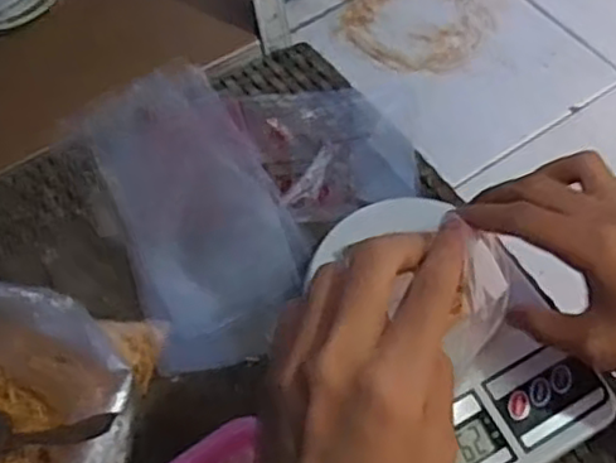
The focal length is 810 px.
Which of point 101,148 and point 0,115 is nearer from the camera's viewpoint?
point 101,148

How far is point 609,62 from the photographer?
1147 mm

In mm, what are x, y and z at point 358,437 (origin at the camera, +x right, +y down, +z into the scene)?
(17, 68, 270)

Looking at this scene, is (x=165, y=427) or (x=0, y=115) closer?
(x=165, y=427)

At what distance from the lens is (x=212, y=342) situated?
1.646 ft

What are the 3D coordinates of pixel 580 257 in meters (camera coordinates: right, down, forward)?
(0.126, 0.012, 0.368)

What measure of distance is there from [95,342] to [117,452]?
0.192 ft

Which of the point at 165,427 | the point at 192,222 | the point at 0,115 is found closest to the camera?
the point at 165,427

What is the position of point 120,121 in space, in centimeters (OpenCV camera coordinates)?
(-13.7, -8.1, 61.4)

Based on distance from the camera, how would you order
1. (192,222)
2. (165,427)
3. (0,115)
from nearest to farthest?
(165,427), (192,222), (0,115)

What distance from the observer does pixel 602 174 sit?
40.1cm

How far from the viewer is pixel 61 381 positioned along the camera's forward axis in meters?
0.462

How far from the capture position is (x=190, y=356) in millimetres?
497

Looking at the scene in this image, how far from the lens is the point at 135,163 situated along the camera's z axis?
59.0cm

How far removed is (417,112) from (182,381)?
0.727 m

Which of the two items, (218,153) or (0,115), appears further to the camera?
(0,115)

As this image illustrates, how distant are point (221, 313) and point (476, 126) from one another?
0.694 metres

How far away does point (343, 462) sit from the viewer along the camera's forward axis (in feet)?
0.889

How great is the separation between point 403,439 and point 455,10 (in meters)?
1.077

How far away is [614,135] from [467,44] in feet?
0.849

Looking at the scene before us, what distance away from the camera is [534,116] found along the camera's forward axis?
1.120m

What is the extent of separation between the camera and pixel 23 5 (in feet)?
2.917
